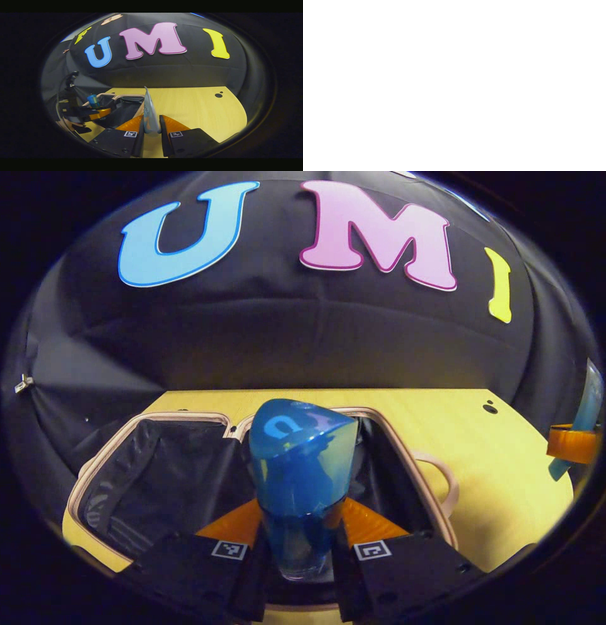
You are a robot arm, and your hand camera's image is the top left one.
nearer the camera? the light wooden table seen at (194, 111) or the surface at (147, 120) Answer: The surface at (147, 120).
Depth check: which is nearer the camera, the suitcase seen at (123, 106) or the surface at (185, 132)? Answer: The surface at (185, 132).
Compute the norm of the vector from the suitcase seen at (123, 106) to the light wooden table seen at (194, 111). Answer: 0.382 m.
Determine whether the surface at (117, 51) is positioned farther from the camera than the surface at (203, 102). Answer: Yep.
